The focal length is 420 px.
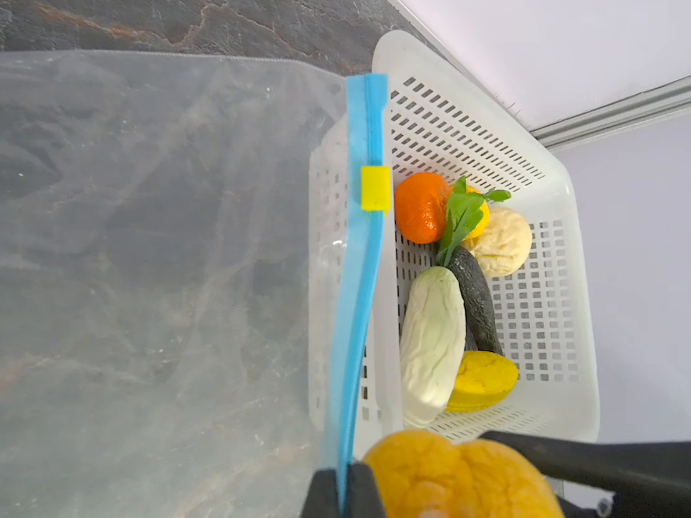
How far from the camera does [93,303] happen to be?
210mm

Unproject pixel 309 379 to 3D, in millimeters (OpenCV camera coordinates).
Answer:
(-26, 81, 307)

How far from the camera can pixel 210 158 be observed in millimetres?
270

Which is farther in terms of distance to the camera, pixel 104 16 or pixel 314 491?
pixel 104 16

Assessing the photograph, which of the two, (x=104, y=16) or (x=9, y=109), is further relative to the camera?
(x=104, y=16)

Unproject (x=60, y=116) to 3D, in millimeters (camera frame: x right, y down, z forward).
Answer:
(-144, -67, 209)

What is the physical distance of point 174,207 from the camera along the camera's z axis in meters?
0.248

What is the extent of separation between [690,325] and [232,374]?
2.195ft

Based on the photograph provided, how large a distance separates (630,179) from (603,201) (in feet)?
0.162

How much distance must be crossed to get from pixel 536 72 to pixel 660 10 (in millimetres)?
149

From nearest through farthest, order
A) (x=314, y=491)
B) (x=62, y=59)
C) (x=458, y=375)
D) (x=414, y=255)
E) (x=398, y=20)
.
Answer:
(x=314, y=491) < (x=62, y=59) < (x=458, y=375) < (x=414, y=255) < (x=398, y=20)

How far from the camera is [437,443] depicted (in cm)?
11.3

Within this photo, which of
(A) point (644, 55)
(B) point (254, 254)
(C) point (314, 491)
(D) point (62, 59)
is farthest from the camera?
(A) point (644, 55)

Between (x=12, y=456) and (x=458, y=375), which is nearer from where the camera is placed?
(x=12, y=456)

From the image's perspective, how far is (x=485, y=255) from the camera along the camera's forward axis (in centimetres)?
44.3

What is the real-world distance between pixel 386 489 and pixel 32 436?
0.171m

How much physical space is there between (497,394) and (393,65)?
0.945 feet

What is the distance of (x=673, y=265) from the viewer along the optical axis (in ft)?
2.118

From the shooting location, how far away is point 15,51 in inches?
7.82

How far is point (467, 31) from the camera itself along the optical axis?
0.551m

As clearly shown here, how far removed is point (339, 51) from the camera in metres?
0.380

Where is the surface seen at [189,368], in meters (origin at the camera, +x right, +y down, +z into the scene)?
(-0.090, 0.059, 0.242)

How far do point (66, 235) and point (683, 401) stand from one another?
76.9 cm
